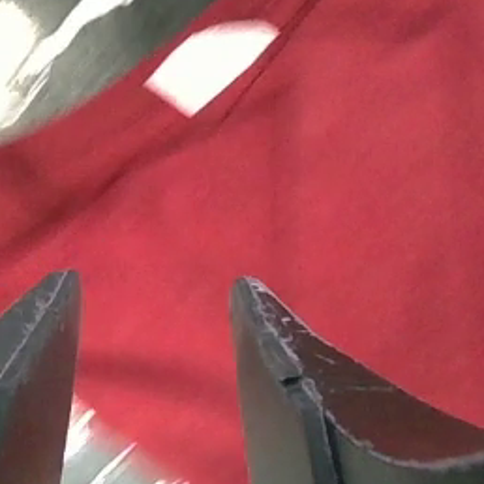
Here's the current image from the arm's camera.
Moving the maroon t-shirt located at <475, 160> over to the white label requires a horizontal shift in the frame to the left.
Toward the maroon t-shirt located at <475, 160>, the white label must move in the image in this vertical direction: down.
